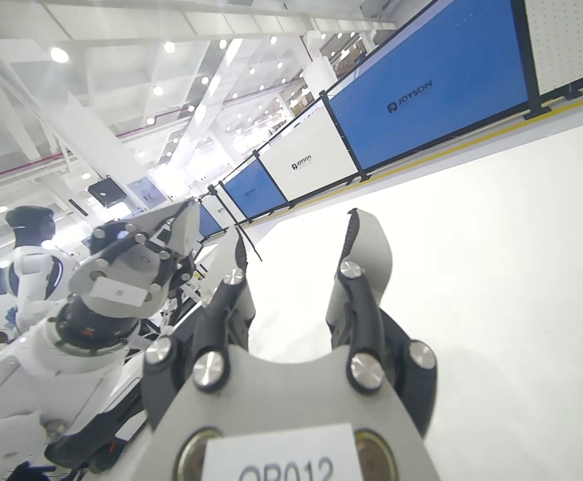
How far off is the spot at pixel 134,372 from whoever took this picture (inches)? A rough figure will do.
around 53 inches
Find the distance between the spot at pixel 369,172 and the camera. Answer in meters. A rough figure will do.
around 2.43 meters
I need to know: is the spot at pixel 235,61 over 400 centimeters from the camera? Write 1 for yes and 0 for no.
1
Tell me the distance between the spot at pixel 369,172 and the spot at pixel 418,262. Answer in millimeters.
around 2373 millimeters
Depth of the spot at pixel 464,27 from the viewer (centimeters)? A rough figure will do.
around 144 centimeters
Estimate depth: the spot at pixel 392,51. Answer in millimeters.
around 1724 millimeters
